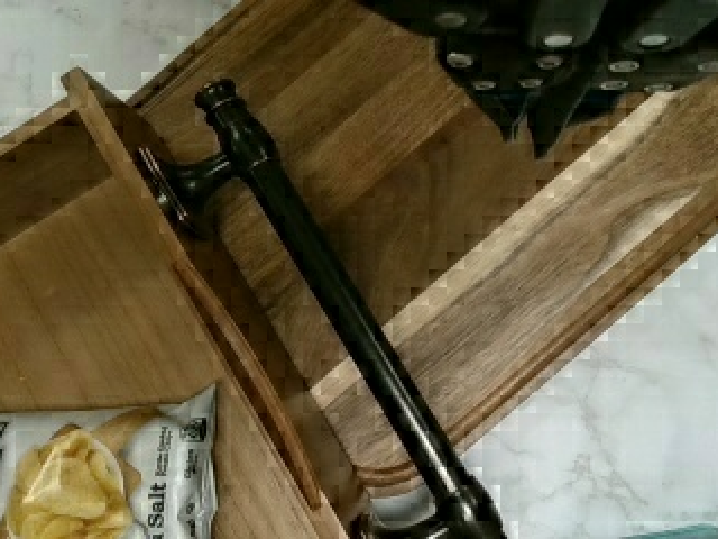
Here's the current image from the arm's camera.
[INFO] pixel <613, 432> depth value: 0.42 m
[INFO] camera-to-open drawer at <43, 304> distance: 0.44 m
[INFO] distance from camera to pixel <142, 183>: 0.36 m
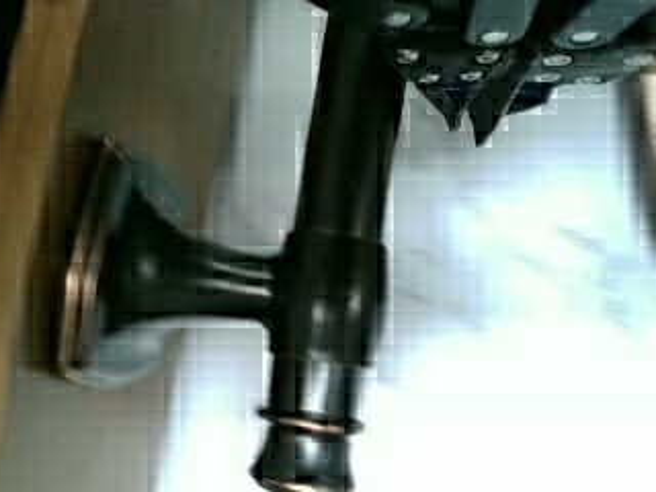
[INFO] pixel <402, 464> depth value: 0.21 m
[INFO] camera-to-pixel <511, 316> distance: 0.21 m
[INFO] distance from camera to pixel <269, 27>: 0.23 m
